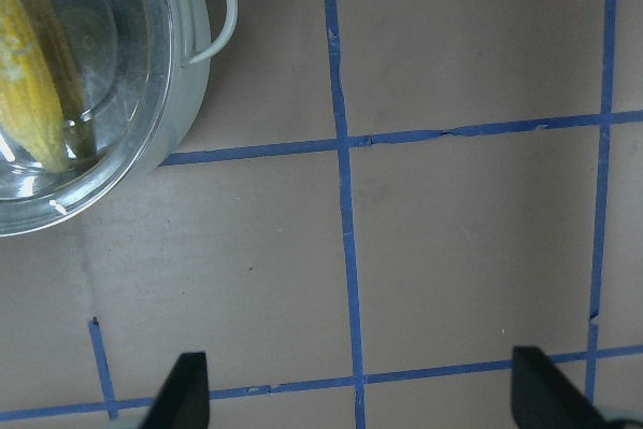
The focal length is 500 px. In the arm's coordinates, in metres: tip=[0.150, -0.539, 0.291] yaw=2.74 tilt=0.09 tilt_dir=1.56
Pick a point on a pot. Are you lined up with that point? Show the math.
Pot: pixel (183, 82)
Where the gripper would land: (322, 189)
Error right in the image ≈ -0.089 m
Error up in the image ≈ 0.092 m
Image right, in the arm's axes = (cos(yaw), sin(yaw)) = (cos(2.74), sin(2.74)) = (-0.920, 0.391)
Image up, in the arm's axes = (-sin(yaw), cos(yaw)) = (-0.391, -0.920)
Move = error right × image right + error up × image up = -0.089 × (-0.920, 0.391) + 0.092 × (-0.391, -0.920) = (0.046, -0.119) m
Goal = tip + move = (0.150, -0.539) + (0.046, -0.119) = (0.196, -0.658) m
Length of the move = √(0.046² + (-0.119)²) = 0.128 m
Lined up (within 0.02 m)? 0.128 ≥ 0.02, so no
